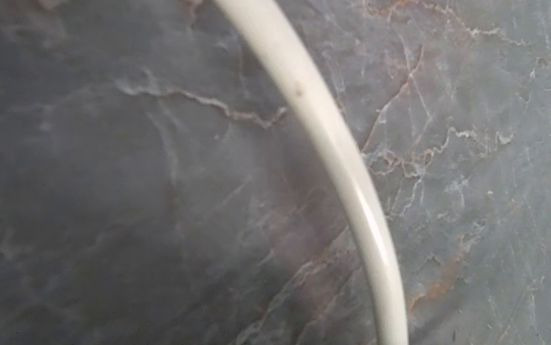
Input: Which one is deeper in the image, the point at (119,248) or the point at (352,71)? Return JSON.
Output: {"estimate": "point at (352,71)"}
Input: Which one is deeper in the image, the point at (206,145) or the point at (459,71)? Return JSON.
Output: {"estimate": "point at (459,71)"}
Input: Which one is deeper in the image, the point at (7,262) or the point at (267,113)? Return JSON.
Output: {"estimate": "point at (267,113)"}
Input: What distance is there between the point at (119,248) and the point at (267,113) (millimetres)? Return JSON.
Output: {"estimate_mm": 38}
